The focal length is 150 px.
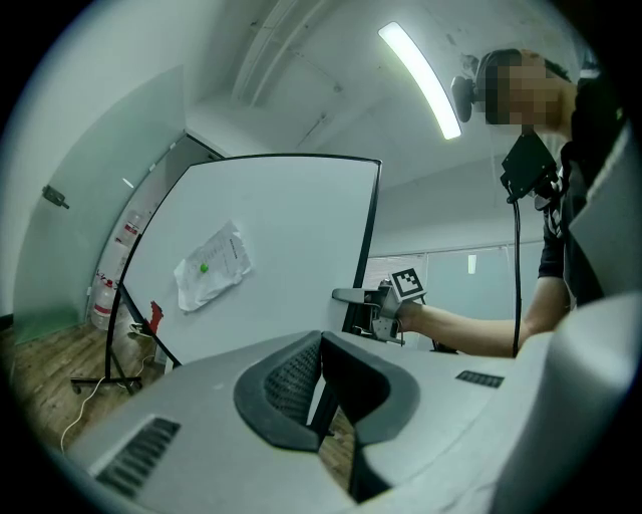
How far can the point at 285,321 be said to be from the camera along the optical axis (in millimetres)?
312

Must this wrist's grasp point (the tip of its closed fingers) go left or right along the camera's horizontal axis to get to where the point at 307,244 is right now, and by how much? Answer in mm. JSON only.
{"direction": "left", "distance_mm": 43}

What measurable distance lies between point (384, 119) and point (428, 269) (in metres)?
2.122

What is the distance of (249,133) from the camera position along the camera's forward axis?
1567mm

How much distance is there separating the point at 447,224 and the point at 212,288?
103.62 inches

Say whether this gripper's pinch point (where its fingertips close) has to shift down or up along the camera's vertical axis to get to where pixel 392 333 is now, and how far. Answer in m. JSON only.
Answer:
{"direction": "down", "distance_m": 0.106}

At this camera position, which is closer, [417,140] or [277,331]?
[277,331]

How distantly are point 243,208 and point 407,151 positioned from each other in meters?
2.515

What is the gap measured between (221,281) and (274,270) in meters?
0.162

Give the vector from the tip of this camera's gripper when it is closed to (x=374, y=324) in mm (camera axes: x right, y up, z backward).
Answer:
(100, -89, -175)

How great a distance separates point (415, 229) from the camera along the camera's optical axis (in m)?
2.166

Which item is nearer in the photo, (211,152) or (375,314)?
(375,314)

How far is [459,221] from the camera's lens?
1.680m

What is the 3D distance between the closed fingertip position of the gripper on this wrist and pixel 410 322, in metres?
0.248

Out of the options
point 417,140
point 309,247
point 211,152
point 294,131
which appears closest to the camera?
point 309,247

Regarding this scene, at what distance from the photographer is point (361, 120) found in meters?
1.634

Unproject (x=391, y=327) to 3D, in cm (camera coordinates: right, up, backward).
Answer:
(14.1, -14.6, -27.2)

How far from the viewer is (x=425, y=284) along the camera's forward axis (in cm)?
180.8

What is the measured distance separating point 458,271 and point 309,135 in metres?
2.873

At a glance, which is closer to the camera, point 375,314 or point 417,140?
point 375,314

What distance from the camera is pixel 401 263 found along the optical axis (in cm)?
217.2

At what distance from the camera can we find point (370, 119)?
5.202 feet

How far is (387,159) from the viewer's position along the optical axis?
2094mm

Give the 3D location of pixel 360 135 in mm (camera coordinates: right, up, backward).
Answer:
(571, 1766, -1844)

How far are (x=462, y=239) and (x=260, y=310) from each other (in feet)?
7.986

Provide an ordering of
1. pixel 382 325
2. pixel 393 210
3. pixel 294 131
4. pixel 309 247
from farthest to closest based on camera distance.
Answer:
pixel 393 210 → pixel 294 131 → pixel 309 247 → pixel 382 325

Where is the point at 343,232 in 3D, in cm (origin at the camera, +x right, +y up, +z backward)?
(5.4, 5.7, -36.8)
